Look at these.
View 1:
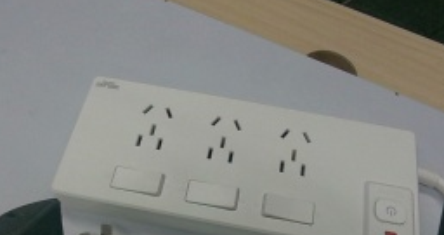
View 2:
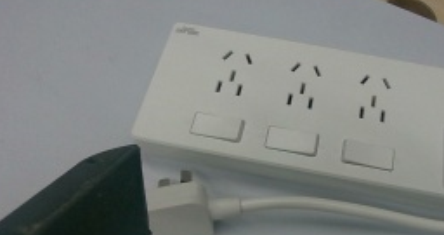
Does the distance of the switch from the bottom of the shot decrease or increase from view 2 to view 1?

decrease

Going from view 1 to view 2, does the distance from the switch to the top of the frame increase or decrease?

decrease

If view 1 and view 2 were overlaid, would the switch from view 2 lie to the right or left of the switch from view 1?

right

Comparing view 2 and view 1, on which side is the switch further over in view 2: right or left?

right

